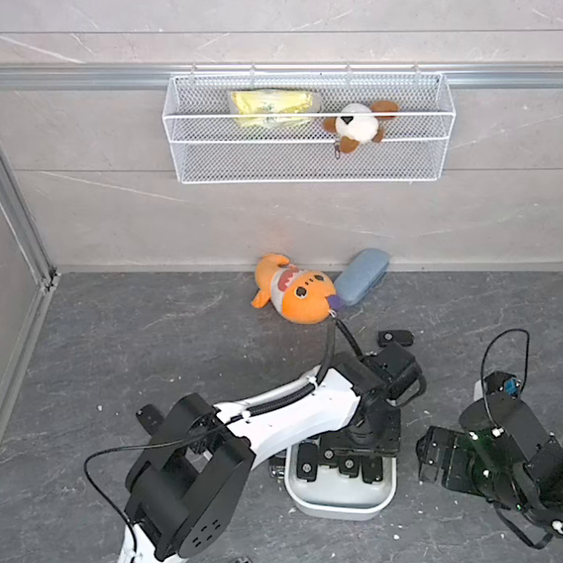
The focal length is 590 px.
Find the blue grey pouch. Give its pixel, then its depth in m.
(364, 268), 1.201 m
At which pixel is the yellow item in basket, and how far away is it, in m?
(251, 108), 0.855 m
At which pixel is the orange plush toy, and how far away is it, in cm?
(305, 296), 107.2 cm
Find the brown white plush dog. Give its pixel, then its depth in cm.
(357, 123), 87.2 cm
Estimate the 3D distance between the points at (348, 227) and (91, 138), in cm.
50.8
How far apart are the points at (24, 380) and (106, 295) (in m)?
0.226
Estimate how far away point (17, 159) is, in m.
1.077
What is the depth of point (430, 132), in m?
0.904
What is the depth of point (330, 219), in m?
1.177
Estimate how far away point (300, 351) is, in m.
1.109
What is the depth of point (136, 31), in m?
0.895
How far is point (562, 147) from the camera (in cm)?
105.5
